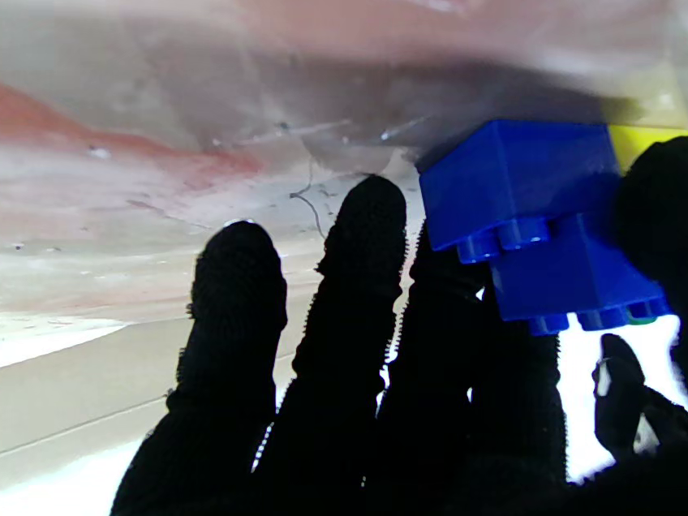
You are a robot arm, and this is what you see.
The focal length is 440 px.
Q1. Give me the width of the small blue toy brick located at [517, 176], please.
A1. Approx. 23 millimetres

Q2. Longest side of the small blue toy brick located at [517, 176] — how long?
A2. Approx. 39 millimetres

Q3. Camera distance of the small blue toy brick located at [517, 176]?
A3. Approx. 78 millimetres

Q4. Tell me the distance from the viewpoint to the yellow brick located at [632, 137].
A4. Approx. 95 millimetres

